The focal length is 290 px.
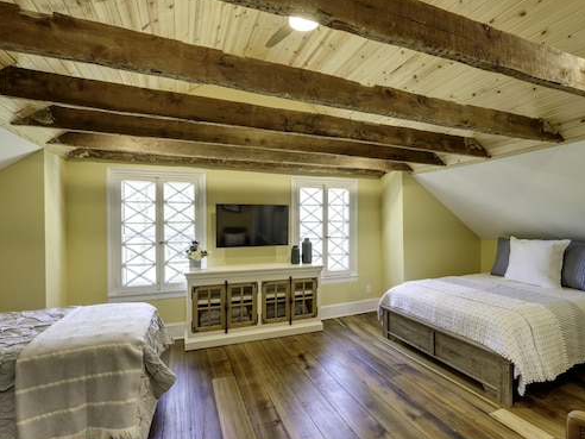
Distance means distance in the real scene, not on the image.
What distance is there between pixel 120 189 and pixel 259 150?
172 centimetres

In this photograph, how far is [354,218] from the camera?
4420 millimetres

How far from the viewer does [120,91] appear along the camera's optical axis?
1882 millimetres

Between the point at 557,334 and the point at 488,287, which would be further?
the point at 488,287

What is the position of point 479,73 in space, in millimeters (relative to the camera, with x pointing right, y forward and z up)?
(1341, 2056, 1040)

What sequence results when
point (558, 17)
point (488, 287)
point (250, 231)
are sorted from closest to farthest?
point (558, 17) → point (488, 287) → point (250, 231)

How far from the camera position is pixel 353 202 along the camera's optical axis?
4420mm

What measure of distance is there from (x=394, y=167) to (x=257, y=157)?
191 cm

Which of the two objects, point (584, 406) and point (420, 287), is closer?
point (584, 406)

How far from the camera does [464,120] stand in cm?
213

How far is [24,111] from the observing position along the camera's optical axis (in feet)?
7.11

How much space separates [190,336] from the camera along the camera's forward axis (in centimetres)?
327

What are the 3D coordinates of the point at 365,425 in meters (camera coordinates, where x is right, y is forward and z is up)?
(0.51, 1.95, -1.42)

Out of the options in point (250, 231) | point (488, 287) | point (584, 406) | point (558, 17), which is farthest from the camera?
point (250, 231)

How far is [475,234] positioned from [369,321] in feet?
7.69

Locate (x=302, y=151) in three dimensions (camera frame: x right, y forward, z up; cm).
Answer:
(11, 294, 68)

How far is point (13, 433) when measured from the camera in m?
1.62

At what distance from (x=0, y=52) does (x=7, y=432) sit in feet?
6.70

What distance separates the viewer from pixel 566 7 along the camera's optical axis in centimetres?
145

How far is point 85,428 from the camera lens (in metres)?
1.67

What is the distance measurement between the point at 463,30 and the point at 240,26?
1709 mm

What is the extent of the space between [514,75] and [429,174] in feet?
8.78

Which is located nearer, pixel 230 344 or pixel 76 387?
pixel 76 387
